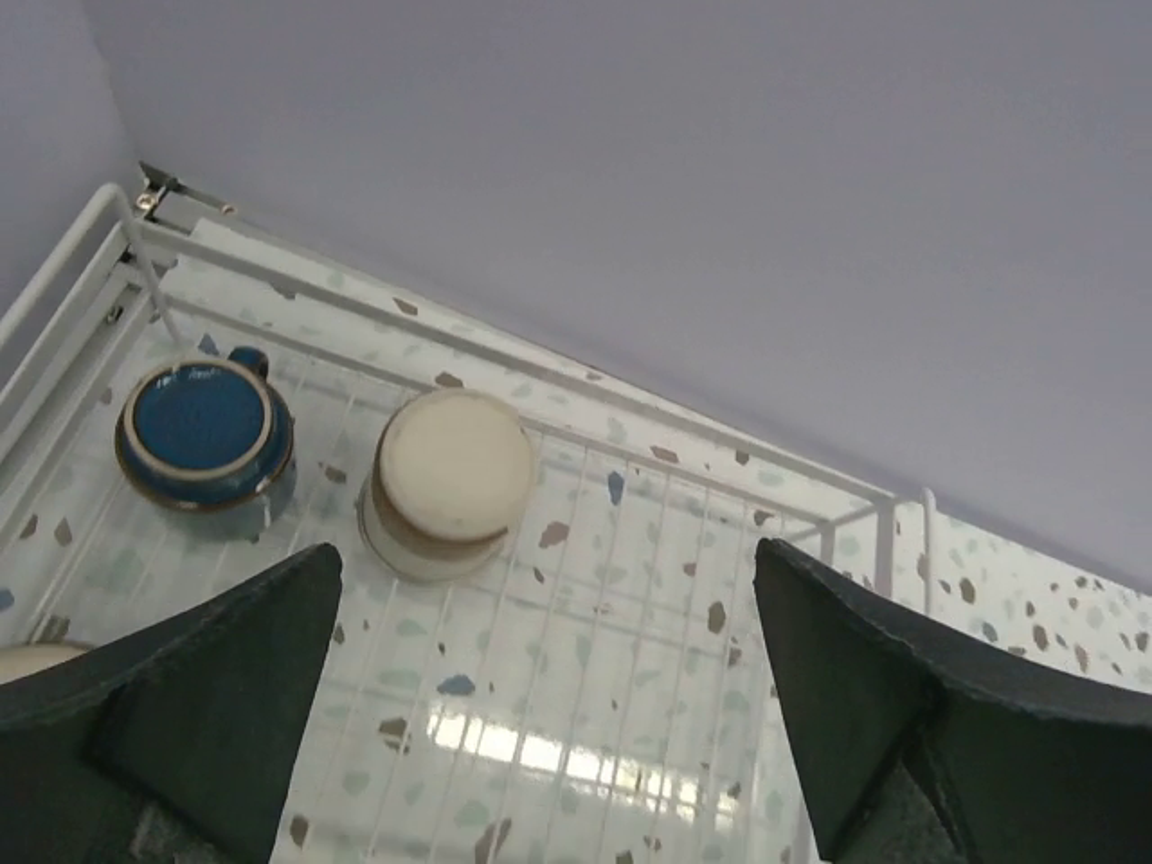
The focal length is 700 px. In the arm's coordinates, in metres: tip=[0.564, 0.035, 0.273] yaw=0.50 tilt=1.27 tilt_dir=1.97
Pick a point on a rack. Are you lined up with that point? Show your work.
Rack: pixel (569, 702)
Where the gripper would land if lowered straight down: (417, 667)
Error right in the picture ~ 0.086 m
Error up in the picture ~ -0.016 m
Picture right, in the arm's axes = (cos(yaw), sin(yaw)) = (cos(0.50), sin(0.50)) = (0.878, 0.479)
Picture up, in the arm's axes = (-sin(yaw), cos(yaw)) = (-0.479, 0.878)
Move = error right * picture right + error up * picture up = 0.086 * (0.878, 0.479) + (-0.016) * (-0.479, 0.878) = (0.083, 0.027) m
New position = tip + move = (0.564, 0.035) + (0.083, 0.027) = (0.647, 0.062) m
Length of the move = sqrt(0.083**2 + 0.027**2) = 0.087 m
Lined up (within 0.02 m)? 0.087 >= 0.02, so no
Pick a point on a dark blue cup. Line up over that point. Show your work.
Dark blue cup: pixel (206, 445)
Where the gripper would land if lowered straight down: (417, 667)
Error right in the picture ~ -0.097 m
Error up in the picture ~ 0.066 m
Picture right, in the arm's axes = (cos(yaw), sin(yaw)) = (cos(0.50), sin(0.50)) = (0.878, 0.479)
Picture up, in the arm's axes = (-sin(yaw), cos(yaw)) = (-0.479, 0.878)
Move = error right * picture right + error up * picture up = -0.097 * (0.878, 0.479) + 0.066 * (-0.479, 0.878) = (-0.117, 0.011) m
New position = tip + move = (0.564, 0.035) + (-0.117, 0.011) = (0.447, 0.046) m
Length of the move = sqrt((-0.117)**2 + 0.011**2) = 0.118 m
Lined up before moving (within 0.02 m)? 0.118 >= 0.02, so no
